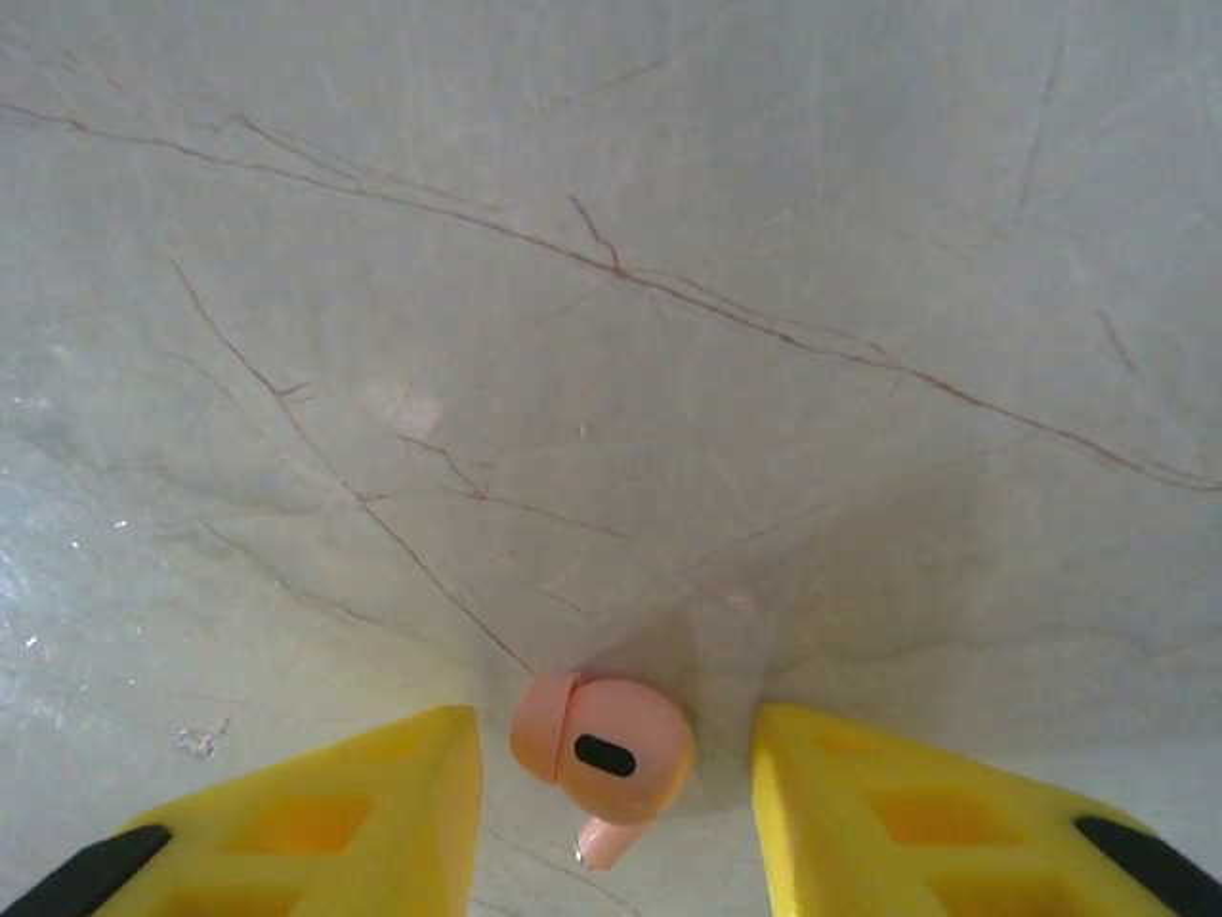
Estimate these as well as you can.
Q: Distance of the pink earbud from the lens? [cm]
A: 8.6
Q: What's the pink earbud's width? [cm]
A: 1.6
